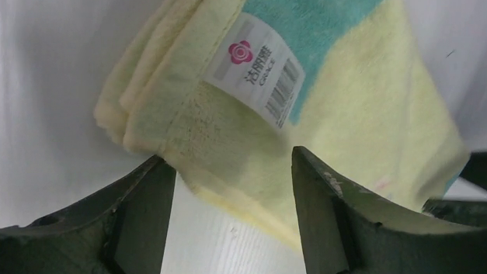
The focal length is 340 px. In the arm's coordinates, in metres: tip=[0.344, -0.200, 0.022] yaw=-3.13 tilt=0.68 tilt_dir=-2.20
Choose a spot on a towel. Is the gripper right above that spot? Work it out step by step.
Towel: pixel (271, 64)
Spot straight below the gripper: (232, 153)
Error right in the picture: about 0.016 m
Error up in the picture: about 0.039 m
Picture right, in the arm's axes = (cos(yaw), sin(yaw)) = (cos(-3.13), sin(-3.13)) = (-1.000, -0.012)
Picture up, in the arm's axes = (-sin(yaw), cos(yaw)) = (0.012, -1.000)
Move = error right * picture right + error up * picture up = 0.016 * (-1.000, -0.012) + 0.039 * (0.012, -1.000) = (-0.016, -0.039) m
Goal = tip + move = (0.344, -0.200) + (-0.016, -0.039) = (0.328, -0.239) m
Length of the move = sqrt((-0.016)^2 + (-0.039)^2) = 0.042 m
Lined up (within 0.02 m)? 0.042 >= 0.02, so no
